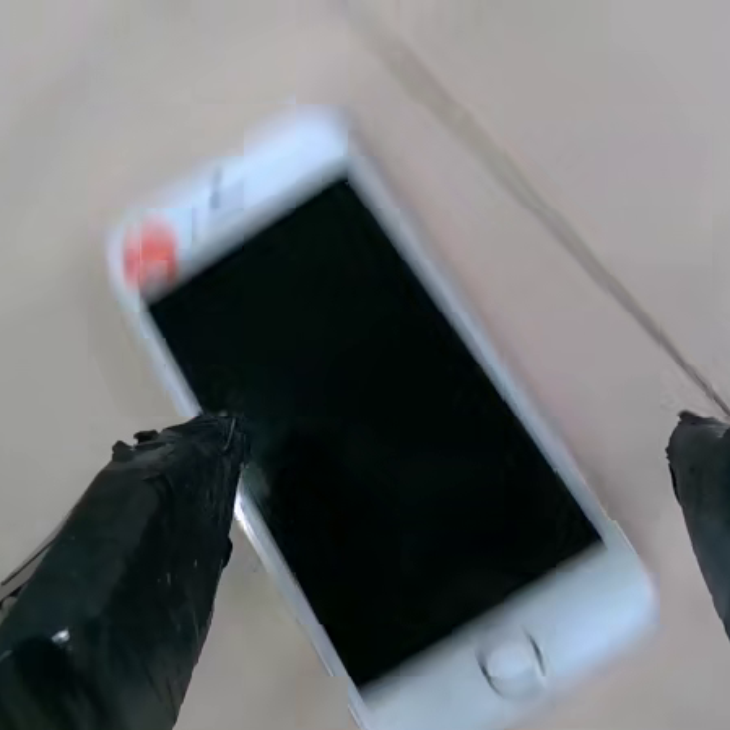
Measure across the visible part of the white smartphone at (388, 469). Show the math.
Physical size ≈ 12.0 cm
Opposite edges: (198, 172), (539, 705)
Size in the image = √((539 − 198)² + (705 − 172)²) = 633 px
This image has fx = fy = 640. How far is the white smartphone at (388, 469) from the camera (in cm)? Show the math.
Depth = focal length × physical size ÷ size in the image = 640 × 12.0 ÷ 633 = 12.1 cm
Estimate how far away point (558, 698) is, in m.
0.112
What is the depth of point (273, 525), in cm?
11.4
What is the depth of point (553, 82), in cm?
13.9
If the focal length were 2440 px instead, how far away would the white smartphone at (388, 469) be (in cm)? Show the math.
Depth = focal length × physical size ÷ size in the image = 2440 × 12.0 ÷ 633 = 46.3 cm
